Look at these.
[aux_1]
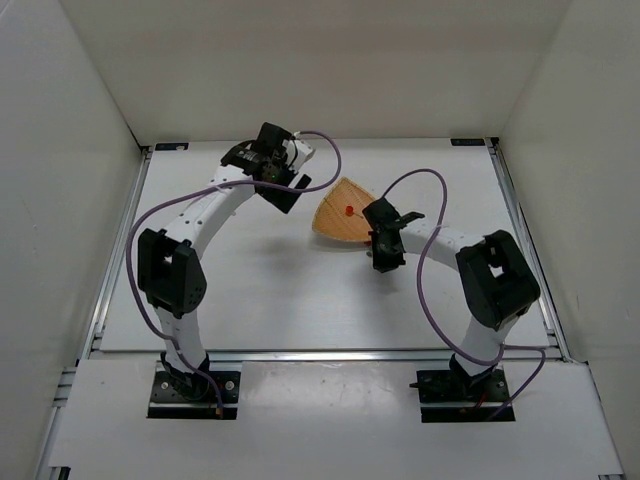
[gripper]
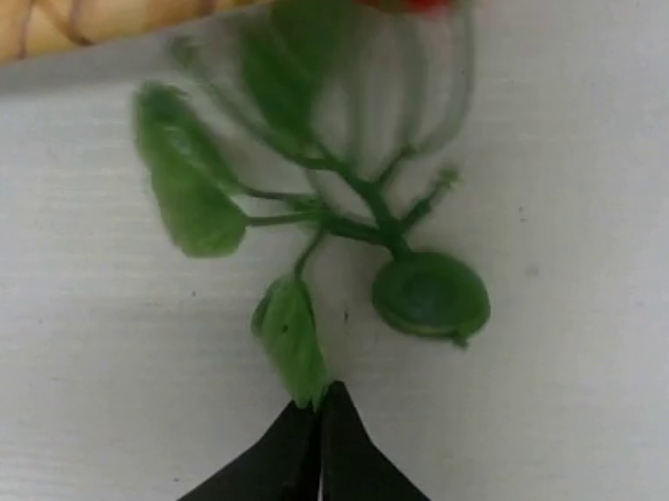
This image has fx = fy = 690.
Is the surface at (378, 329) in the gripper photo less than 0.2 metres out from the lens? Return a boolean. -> True
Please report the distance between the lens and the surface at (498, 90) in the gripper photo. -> Roughly 0.118 metres
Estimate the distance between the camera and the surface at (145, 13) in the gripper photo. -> Roughly 0.080 metres
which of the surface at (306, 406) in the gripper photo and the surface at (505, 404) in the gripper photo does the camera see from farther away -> The surface at (505, 404) in the gripper photo
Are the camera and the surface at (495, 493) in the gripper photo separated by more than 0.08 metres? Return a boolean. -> True
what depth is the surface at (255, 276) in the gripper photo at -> Roughly 0.134 metres
